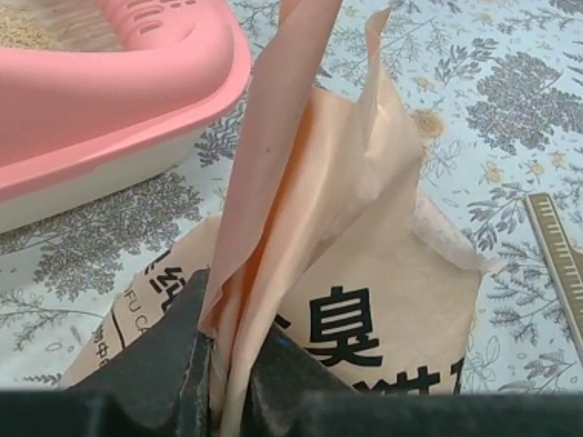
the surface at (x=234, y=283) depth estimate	97mm
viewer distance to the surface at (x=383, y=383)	165mm
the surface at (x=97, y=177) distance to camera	336mm
